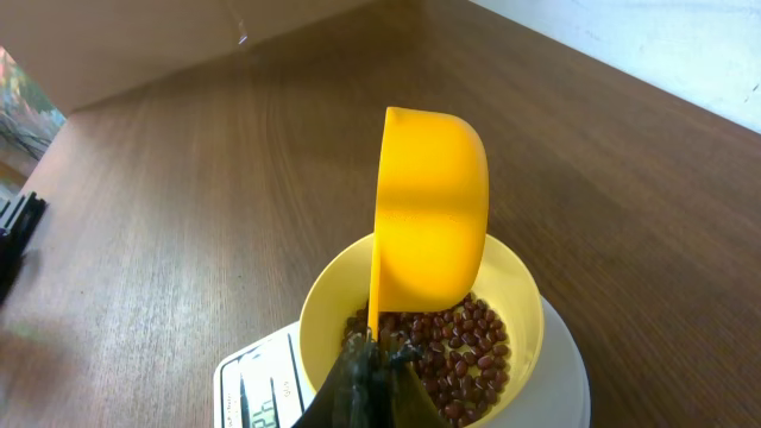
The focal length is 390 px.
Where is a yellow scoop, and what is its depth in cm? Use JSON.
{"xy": [432, 202], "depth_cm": 9.5}
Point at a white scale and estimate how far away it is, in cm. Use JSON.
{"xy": [263, 394], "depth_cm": 24.6}
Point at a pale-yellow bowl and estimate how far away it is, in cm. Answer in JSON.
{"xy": [505, 287], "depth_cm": 20.8}
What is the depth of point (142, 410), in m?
0.278
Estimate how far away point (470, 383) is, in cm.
19.5
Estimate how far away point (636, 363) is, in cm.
22.6
